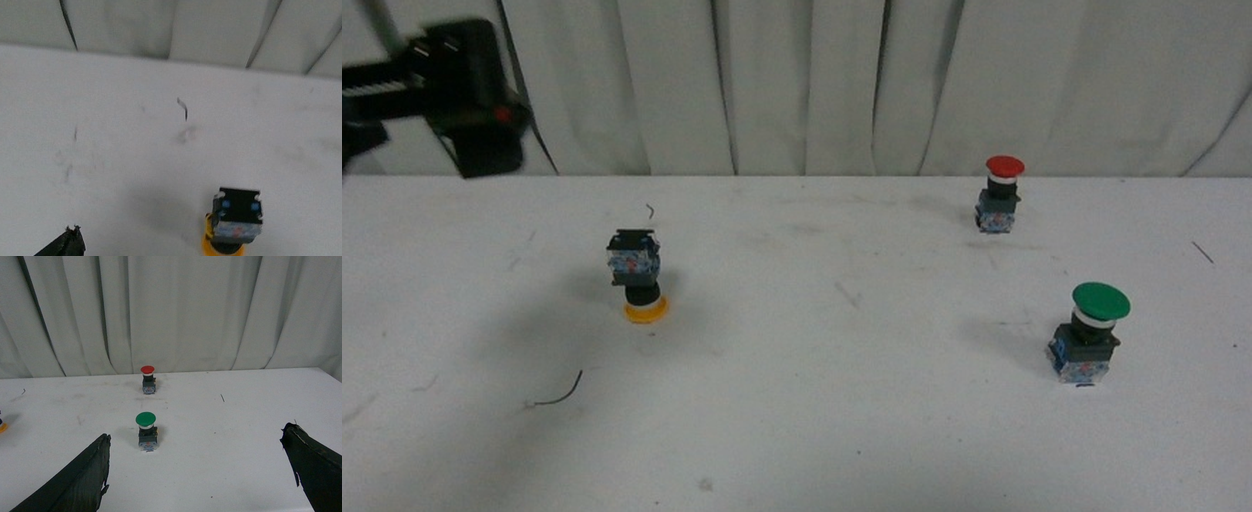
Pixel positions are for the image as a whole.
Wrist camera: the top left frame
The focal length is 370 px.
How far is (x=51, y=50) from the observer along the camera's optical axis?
484 millimetres

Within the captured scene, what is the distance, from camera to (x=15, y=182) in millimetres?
349

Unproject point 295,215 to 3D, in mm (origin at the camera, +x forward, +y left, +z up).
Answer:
(351, -125, -87)

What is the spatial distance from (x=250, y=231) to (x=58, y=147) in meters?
0.218

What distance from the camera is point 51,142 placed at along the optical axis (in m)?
0.386

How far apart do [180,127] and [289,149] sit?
0.417 ft

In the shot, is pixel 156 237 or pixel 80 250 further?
pixel 156 237

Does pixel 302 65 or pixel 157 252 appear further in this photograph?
pixel 302 65

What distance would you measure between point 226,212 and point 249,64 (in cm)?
28.3

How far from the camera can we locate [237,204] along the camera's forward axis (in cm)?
26.4

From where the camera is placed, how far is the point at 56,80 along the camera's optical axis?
1.470 feet

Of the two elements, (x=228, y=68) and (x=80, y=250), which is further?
(x=228, y=68)

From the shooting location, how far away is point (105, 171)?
36.6cm

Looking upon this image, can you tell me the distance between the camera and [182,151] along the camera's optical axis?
0.393 meters

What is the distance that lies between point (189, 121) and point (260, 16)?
0.144m

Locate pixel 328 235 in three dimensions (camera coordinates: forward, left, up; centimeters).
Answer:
(33.9, -15.4, -10.5)

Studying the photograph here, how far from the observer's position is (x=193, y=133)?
0.411 metres
